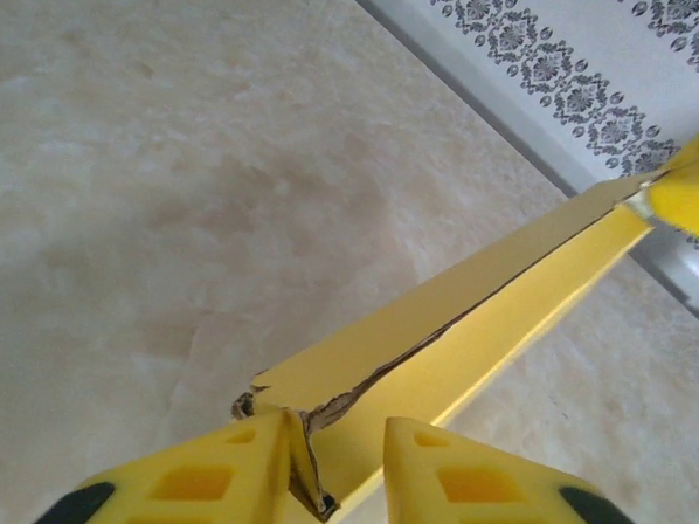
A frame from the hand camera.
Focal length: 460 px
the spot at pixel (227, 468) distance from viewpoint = 69 mm.
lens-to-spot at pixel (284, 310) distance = 273 mm.
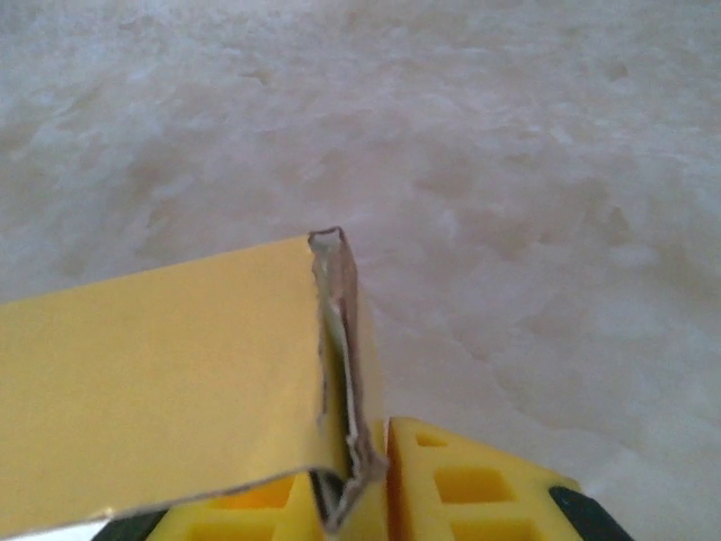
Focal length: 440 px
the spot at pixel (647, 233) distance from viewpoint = 193 mm.
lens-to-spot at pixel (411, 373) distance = 175 mm.
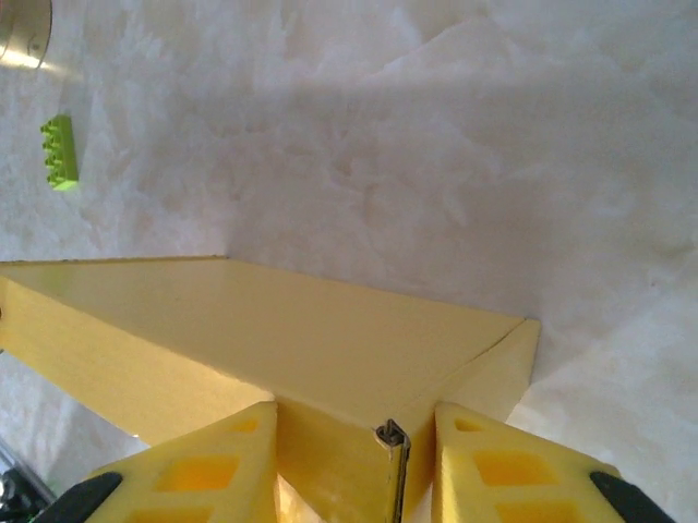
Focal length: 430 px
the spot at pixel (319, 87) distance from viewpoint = 242 mm.
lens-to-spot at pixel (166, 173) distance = 322 mm.
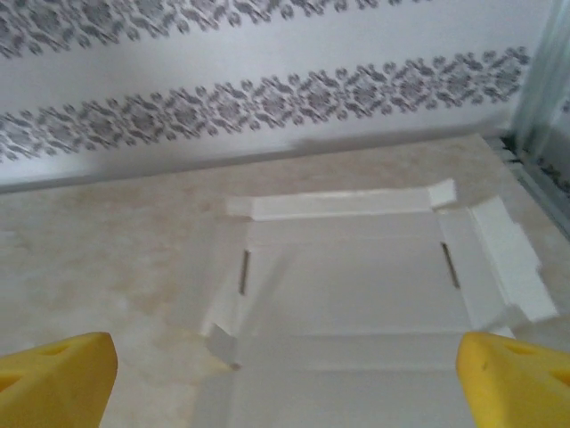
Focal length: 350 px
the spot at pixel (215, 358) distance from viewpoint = 294 mm.
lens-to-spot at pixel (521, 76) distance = 438 mm.
